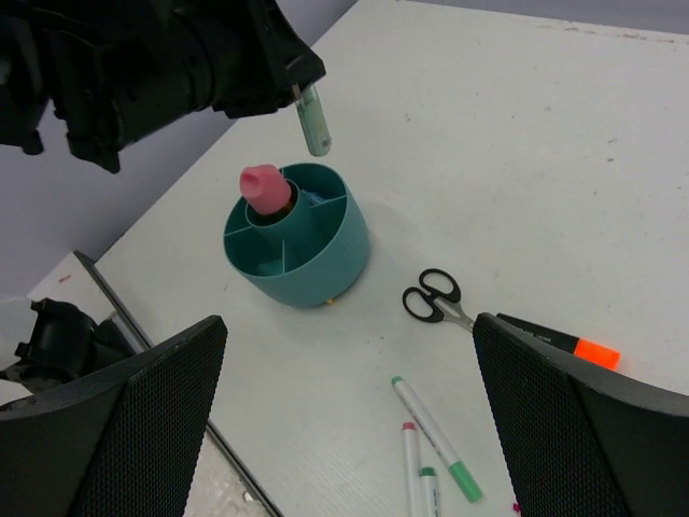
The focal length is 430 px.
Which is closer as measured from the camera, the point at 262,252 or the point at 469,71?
the point at 262,252

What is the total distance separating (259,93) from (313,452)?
32.2 cm

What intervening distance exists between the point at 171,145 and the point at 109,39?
0.58 m

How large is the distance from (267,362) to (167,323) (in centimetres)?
17.6

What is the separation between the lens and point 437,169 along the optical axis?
1.742 feet

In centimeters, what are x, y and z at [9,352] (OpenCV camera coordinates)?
(-32.8, 8.4, 39.9)

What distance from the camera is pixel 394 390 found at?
40.9cm

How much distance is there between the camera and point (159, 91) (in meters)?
0.22

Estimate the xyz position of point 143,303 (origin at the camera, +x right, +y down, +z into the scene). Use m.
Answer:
(-0.297, 0.054, 0.598)

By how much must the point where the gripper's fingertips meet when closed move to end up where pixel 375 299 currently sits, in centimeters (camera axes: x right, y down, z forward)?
(2.6, 2.0, 31.9)

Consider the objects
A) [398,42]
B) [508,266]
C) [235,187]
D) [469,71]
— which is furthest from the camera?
[398,42]

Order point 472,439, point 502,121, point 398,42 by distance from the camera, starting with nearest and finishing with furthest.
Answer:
point 472,439 < point 502,121 < point 398,42

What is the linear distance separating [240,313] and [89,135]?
33.3cm

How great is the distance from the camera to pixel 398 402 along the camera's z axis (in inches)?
15.89

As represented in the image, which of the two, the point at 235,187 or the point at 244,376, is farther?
the point at 235,187

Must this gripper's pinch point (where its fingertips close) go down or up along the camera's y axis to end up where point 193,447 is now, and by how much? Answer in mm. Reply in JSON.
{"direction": "down", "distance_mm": 34}

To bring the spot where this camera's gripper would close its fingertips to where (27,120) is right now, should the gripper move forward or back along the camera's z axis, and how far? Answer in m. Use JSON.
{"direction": "forward", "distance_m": 0.053}

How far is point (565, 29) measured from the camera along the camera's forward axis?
578mm

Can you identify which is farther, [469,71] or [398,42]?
[398,42]

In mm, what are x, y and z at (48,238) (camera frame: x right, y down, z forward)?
(-488, -43, 672)

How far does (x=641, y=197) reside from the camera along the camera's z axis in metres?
0.42

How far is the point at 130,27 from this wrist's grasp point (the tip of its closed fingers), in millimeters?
178

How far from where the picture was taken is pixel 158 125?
0.758 feet

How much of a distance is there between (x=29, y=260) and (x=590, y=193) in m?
0.80

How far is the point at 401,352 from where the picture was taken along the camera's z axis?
42.8 cm

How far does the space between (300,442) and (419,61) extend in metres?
0.57

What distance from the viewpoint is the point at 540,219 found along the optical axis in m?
0.45
